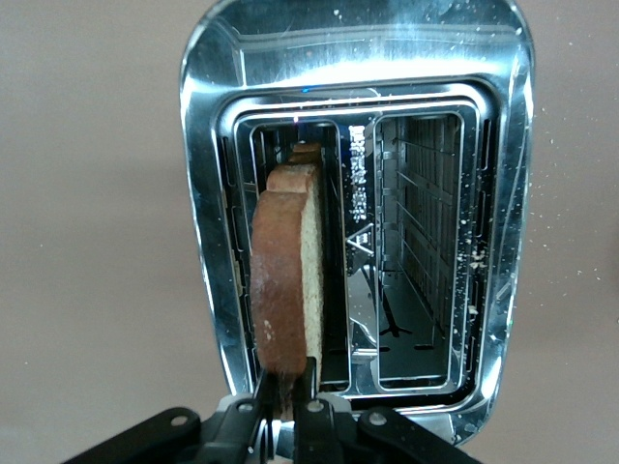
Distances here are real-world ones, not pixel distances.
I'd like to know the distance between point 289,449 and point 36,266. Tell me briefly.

About 12.8 inches, straight-line.

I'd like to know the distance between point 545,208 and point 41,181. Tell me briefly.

About 18.6 inches, straight-line.

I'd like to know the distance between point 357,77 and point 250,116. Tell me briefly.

About 1.8 inches, straight-line.

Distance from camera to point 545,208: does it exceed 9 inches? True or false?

true

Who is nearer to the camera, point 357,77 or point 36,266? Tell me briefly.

Point 357,77, by the look of it.

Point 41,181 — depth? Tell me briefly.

Around 13.7 inches.

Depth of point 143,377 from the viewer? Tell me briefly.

I'd say 16.4 inches.

